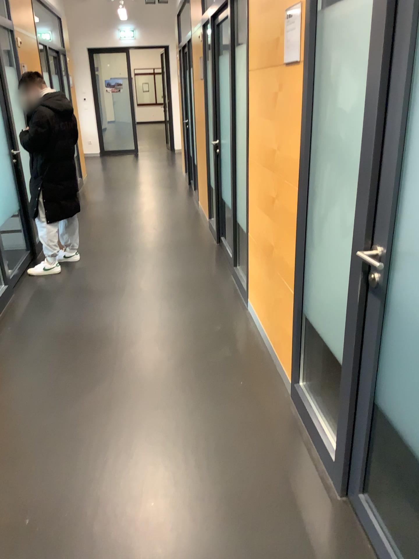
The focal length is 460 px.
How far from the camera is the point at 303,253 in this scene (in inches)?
86.2

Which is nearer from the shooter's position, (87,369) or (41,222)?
(87,369)

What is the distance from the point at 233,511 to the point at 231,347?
3.88 ft

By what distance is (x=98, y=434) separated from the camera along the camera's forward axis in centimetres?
216

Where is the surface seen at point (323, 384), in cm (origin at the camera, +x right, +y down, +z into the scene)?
(55, 53, 221)

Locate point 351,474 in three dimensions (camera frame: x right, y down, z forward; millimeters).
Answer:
(527, 739, 1710)

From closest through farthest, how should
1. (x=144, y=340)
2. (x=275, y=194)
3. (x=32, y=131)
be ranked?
(x=275, y=194) < (x=144, y=340) < (x=32, y=131)

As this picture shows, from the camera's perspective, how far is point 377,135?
1.31 metres

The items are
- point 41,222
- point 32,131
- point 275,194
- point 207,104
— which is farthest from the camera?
point 207,104

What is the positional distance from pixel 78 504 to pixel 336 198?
152cm

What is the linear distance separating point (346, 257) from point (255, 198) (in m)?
1.30

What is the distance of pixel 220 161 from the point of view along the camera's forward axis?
4281 millimetres

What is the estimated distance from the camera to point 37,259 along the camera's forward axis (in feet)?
14.3

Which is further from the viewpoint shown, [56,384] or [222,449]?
[56,384]

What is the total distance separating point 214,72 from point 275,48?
2256mm

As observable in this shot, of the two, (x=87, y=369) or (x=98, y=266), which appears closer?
(x=87, y=369)

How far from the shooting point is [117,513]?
1.75 meters

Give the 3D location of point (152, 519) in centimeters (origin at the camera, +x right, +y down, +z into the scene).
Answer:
(-21, 91, 172)

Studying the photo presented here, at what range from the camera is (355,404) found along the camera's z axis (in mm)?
1617

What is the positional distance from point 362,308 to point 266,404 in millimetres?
1024

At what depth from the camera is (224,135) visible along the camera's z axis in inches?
160

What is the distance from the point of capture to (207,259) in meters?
4.30

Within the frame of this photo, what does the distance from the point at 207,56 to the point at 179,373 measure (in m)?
3.20
